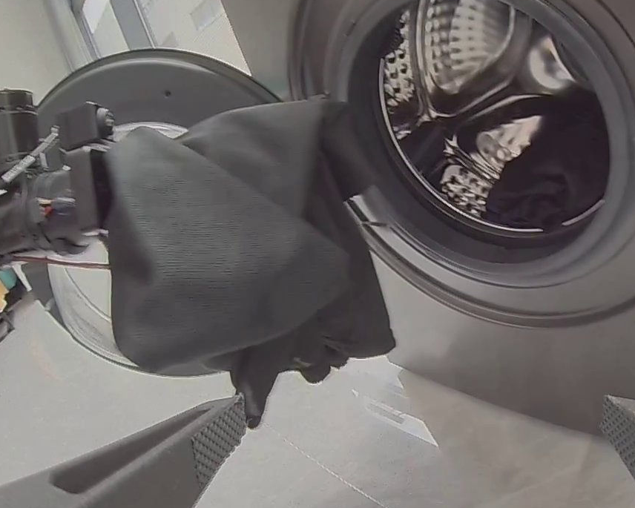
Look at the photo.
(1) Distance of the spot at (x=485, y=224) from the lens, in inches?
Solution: 17.8
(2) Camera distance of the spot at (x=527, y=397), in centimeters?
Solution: 49.2
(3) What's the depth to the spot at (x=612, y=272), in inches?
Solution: 11.1
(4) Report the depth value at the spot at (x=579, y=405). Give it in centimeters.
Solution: 42.0
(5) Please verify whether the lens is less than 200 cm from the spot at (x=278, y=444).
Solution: yes
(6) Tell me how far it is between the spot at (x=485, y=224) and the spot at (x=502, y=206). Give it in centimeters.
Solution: 3.2
